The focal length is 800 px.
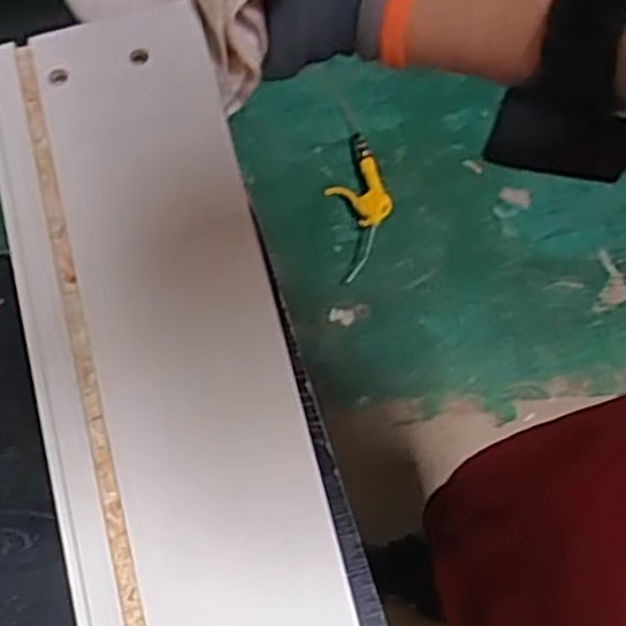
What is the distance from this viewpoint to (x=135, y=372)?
17.09 inches

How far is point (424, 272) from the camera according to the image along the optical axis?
1438 millimetres

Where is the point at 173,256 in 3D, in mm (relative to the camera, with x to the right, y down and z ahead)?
(-81, -31, 466)

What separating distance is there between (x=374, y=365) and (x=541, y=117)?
91.2 cm

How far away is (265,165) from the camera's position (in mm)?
1488

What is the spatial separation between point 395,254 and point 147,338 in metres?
1.024

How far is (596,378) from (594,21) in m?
1.030

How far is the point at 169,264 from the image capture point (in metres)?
0.464

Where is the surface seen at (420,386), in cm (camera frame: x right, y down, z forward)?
(17.2, 12.5, 133.8)

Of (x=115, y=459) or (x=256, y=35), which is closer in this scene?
(x=115, y=459)

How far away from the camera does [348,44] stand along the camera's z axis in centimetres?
50.9

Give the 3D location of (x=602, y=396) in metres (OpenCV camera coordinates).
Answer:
(0.462, 0.143, 1.352)

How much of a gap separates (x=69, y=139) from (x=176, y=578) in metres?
0.258

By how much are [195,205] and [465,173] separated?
1.111 metres

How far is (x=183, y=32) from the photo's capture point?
50.9 centimetres

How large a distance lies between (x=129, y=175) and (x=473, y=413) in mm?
958

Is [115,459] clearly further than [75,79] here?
No

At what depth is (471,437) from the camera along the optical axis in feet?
4.292

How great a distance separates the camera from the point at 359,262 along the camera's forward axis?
4.633 feet

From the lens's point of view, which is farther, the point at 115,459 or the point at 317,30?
the point at 317,30

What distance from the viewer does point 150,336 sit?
44.5 centimetres
